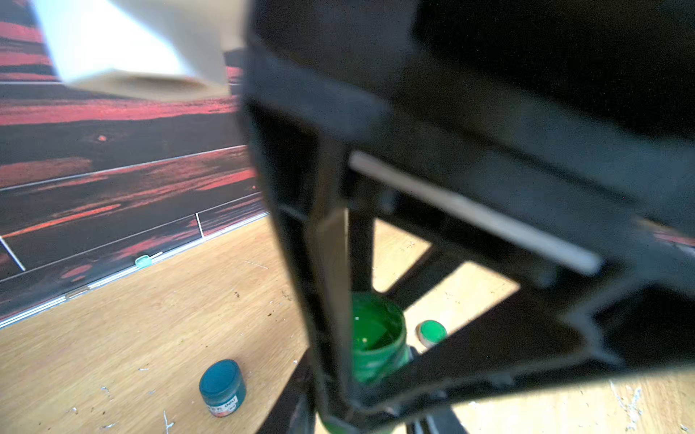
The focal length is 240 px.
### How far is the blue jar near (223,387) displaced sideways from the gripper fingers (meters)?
0.12 meters left

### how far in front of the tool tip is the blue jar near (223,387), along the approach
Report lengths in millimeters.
around 66 millimeters

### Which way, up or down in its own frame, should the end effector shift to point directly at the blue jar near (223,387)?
down

